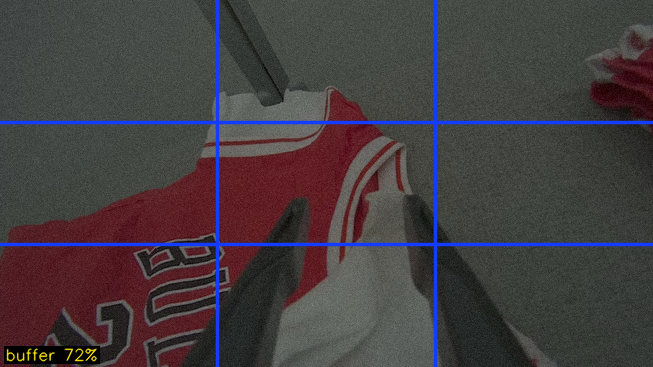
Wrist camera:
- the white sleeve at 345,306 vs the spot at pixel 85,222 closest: white sleeve at 345,306
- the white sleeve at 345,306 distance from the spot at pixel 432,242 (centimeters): 8.4
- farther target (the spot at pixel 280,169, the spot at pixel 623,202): spot at pixel 280,169
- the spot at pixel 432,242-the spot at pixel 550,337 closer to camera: spot at pixel 432,242
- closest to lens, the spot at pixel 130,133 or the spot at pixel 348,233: spot at pixel 348,233
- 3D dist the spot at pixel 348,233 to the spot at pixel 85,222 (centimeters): 26.3
